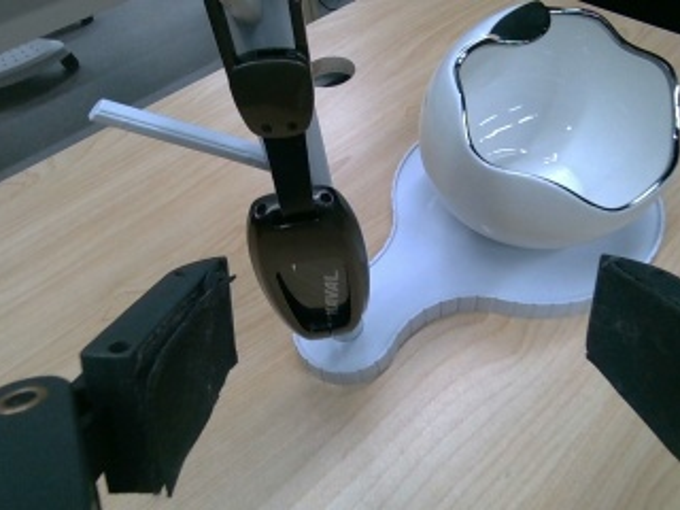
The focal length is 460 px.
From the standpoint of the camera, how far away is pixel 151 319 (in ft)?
0.239

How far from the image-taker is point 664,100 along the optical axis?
234 mm

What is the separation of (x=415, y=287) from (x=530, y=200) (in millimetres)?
82

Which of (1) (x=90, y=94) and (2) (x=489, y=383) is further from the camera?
(1) (x=90, y=94)

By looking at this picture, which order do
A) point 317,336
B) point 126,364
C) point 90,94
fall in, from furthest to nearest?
point 90,94 → point 317,336 → point 126,364

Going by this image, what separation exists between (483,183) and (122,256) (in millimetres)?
242

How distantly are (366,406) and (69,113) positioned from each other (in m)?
1.583

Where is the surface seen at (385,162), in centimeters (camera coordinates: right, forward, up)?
(3.5, 34.3, 6.9)

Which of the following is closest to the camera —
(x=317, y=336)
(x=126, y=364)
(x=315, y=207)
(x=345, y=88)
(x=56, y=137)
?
(x=126, y=364)

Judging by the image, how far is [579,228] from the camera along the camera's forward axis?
213 millimetres

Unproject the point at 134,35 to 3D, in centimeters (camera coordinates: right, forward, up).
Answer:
(-74.7, 171.2, 80.4)

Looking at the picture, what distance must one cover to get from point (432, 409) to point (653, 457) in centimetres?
10.3

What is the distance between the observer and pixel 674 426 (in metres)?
0.073

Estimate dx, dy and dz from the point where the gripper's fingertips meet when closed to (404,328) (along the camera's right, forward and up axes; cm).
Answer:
(2.0, 13.6, -3.2)

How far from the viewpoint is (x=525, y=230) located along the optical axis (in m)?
0.222

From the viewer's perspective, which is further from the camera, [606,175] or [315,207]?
[606,175]

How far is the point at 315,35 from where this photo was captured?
1.514 feet

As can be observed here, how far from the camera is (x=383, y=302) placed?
258mm

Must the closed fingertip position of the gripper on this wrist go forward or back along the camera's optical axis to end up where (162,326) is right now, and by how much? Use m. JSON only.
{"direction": "back", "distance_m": 0.040}

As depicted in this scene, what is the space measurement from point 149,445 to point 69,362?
0.247 m

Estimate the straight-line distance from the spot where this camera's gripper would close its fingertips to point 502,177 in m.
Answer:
0.116

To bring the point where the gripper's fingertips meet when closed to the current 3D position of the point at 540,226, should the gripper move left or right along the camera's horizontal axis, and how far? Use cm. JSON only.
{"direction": "right", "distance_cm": 8.2}

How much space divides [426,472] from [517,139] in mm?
207

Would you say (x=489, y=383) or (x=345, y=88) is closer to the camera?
(x=489, y=383)

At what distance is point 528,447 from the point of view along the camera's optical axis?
0.215 m

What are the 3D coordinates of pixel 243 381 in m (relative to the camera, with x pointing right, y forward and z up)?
(-0.052, 0.254, -0.069)

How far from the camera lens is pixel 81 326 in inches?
11.38
